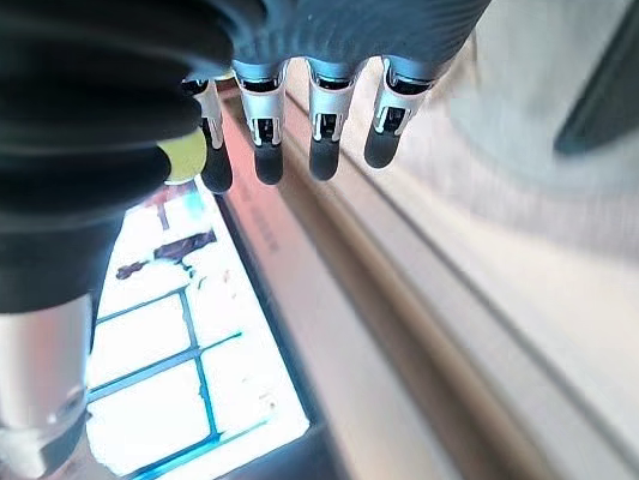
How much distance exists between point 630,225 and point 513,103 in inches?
20.57

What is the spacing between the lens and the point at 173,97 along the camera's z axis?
0.165ft

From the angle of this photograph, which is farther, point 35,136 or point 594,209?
point 594,209

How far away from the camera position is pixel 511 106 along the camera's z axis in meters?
0.709

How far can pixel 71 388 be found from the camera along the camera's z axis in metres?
0.066

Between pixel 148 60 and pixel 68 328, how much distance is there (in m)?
0.043

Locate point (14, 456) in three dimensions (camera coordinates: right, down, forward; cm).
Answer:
(-5.9, 4.2, 6.8)

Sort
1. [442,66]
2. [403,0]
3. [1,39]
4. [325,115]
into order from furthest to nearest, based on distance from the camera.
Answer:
[325,115]
[442,66]
[403,0]
[1,39]

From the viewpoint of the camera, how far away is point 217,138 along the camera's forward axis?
0.157 meters

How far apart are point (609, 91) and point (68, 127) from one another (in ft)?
2.285

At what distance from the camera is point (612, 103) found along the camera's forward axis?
561 mm

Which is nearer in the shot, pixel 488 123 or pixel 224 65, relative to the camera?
pixel 224 65

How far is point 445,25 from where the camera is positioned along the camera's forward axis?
7.8 centimetres

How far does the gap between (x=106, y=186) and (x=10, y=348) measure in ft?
0.106

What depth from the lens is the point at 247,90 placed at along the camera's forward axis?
123 millimetres

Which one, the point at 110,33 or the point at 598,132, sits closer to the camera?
the point at 110,33

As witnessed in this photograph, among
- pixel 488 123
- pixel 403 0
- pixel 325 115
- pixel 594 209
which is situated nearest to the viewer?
pixel 403 0

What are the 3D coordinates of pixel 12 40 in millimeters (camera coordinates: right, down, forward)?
(-29, -19, 36)

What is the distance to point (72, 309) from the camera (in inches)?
2.30

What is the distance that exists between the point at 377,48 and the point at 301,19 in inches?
0.82

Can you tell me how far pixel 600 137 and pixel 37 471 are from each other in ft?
2.401

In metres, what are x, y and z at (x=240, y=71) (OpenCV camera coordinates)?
(-0.021, -0.044, 0.102)

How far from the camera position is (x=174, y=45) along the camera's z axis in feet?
0.152
